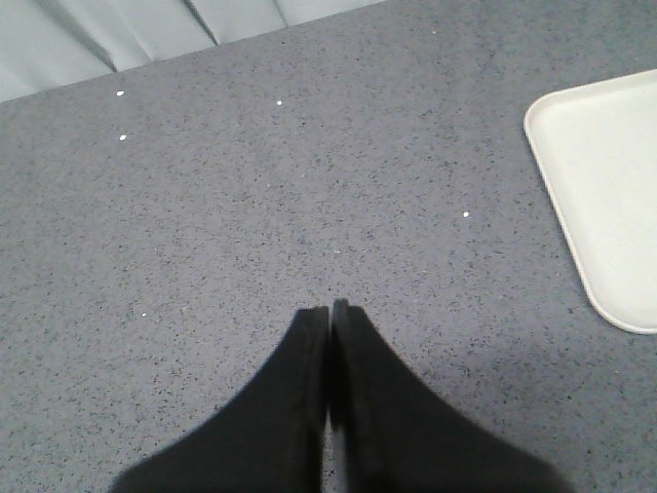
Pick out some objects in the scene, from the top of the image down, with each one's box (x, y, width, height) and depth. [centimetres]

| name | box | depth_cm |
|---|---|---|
| white curtain | [0, 0, 381, 102] | 61.1 |
| white plastic tray | [525, 70, 132, 264] | 42.4 |

